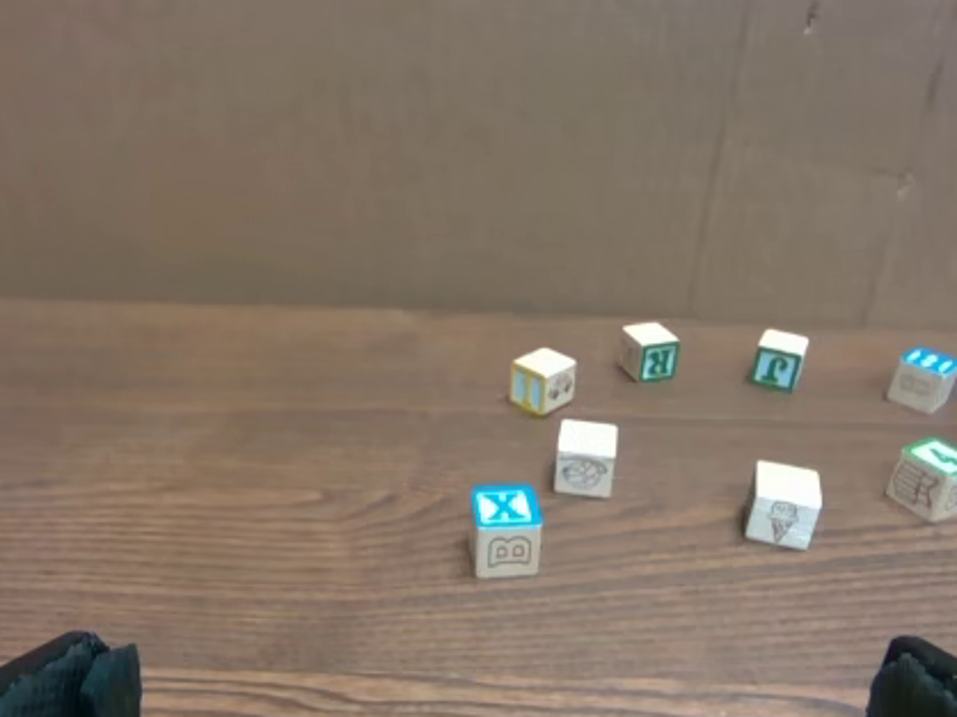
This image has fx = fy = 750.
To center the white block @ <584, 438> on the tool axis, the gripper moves 6cm right and 11cm down.
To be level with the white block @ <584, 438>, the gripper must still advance 28cm.
